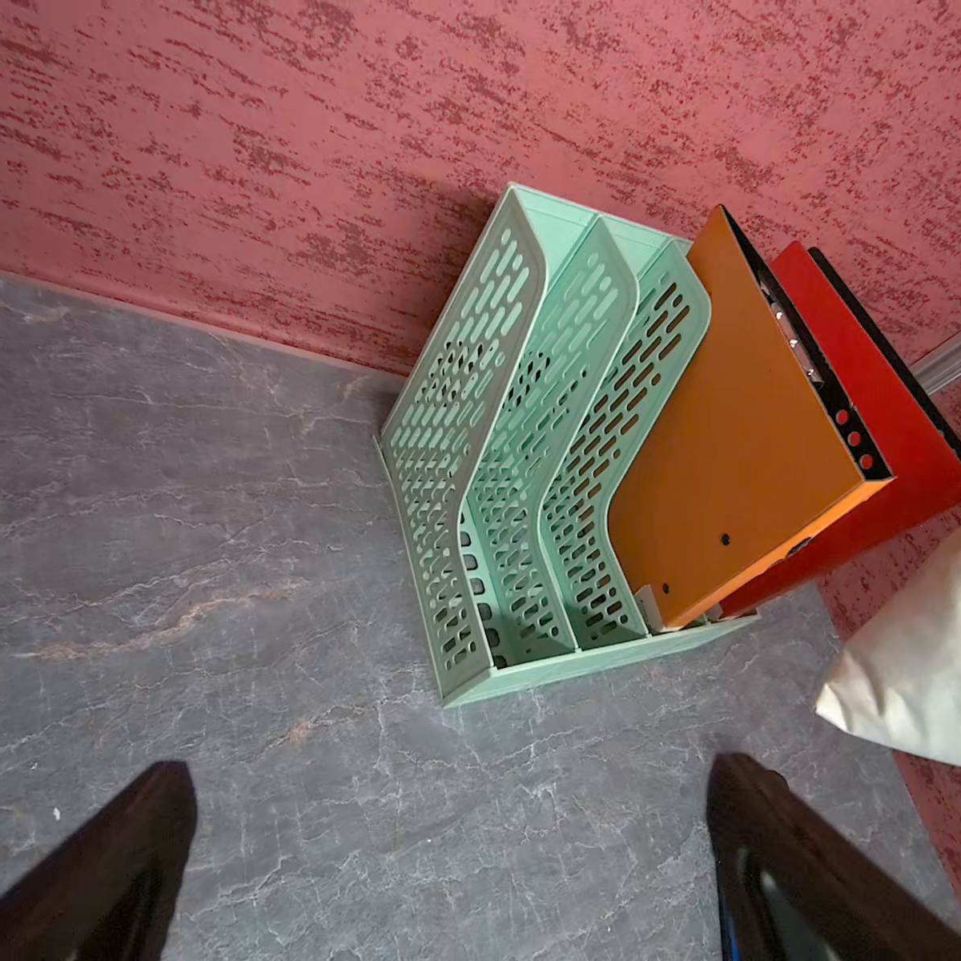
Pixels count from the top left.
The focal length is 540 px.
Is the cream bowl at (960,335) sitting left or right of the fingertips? I can't see the cream bowl here.
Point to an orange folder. (744,448)
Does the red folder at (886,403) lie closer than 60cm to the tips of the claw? Yes.
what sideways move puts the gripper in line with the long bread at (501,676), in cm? This photo doesn't show any long bread.
